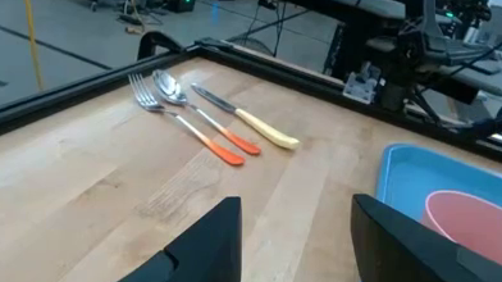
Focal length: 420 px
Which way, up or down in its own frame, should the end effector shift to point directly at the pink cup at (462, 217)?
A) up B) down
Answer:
B
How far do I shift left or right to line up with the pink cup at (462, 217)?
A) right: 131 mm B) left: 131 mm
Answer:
A
